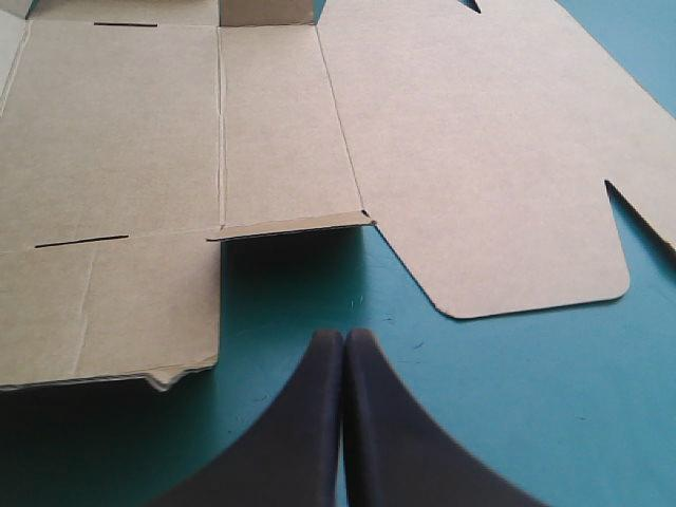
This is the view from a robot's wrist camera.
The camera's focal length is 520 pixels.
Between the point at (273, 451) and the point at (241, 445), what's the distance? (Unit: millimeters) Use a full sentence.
A string stretched from the point at (273, 451) to the point at (241, 445) would measure 5 mm.
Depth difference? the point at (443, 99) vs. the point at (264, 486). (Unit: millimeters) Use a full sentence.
Seen from the camera, the point at (443, 99) lies further off than the point at (264, 486) by about 309 mm.
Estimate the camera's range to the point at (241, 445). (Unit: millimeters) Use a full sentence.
Along the camera's viewing axis, the point at (241, 445) is 73 mm out.
